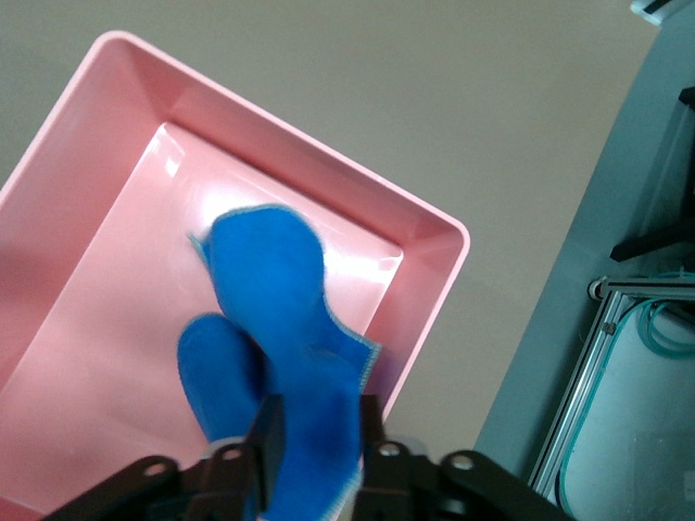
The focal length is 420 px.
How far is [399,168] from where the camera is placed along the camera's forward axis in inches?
13.96

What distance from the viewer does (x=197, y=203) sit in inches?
12.74

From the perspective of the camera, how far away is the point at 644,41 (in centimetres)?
39.7

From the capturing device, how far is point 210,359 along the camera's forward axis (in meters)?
0.274

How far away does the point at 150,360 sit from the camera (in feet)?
1.035

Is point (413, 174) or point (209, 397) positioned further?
point (413, 174)

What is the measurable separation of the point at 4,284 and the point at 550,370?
119.7cm

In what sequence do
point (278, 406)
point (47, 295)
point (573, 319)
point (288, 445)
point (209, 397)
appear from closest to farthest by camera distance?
point (278, 406) < point (288, 445) < point (209, 397) < point (47, 295) < point (573, 319)

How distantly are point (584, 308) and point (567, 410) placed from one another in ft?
0.940

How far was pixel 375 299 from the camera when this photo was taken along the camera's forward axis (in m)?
0.347

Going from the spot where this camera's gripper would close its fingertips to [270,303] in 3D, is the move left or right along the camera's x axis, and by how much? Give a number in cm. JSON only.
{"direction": "left", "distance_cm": 3.8}

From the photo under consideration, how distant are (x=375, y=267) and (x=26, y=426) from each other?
28.3cm

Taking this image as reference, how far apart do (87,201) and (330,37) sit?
228mm

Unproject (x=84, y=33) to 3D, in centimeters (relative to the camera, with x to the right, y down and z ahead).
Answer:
(-20.3, -17.5, 31.7)

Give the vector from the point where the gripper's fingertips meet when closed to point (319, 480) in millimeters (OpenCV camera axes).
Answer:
(-2, 30, 9)

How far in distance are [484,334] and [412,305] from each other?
112mm

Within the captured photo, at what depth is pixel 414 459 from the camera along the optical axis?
120mm

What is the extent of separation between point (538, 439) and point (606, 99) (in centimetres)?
100.5

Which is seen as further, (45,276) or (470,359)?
(470,359)

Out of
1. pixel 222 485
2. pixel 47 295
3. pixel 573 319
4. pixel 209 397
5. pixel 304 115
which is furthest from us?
pixel 573 319

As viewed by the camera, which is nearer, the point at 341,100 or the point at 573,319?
the point at 341,100

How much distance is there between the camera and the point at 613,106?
1.277 feet

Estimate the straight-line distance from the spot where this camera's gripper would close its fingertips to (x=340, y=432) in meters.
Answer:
0.017

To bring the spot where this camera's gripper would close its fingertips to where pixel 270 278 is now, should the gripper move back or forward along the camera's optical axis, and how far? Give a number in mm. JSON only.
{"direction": "forward", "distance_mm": 102}

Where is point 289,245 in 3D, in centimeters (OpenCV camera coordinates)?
(-4.1, -1.1, 28.6)

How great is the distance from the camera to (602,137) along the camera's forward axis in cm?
38.6

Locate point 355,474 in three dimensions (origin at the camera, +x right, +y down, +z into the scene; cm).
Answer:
(0.2, 8.8, 17.2)
